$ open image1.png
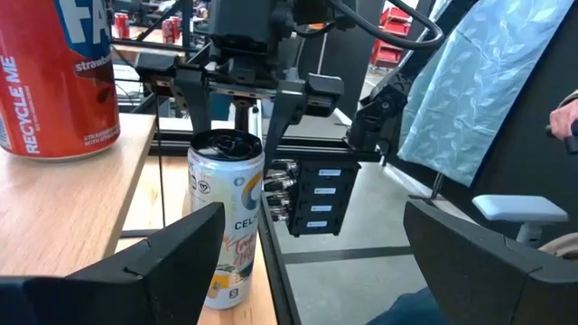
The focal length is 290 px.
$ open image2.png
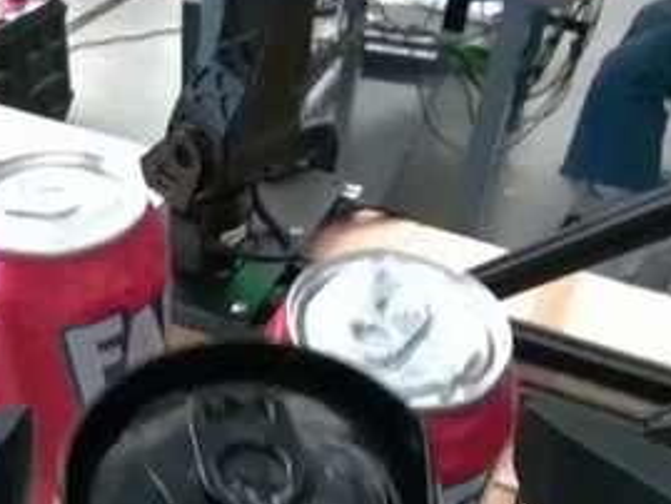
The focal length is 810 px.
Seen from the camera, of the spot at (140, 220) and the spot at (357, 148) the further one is the spot at (357, 148).
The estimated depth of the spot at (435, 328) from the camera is 0.6 ft.
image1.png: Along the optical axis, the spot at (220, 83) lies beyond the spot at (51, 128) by 0.3 ft.
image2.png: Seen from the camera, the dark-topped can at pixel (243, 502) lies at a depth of 0.4 ft.
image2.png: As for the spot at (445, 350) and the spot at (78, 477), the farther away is the spot at (445, 350).
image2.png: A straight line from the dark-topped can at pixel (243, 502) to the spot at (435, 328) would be 0.3 ft long.
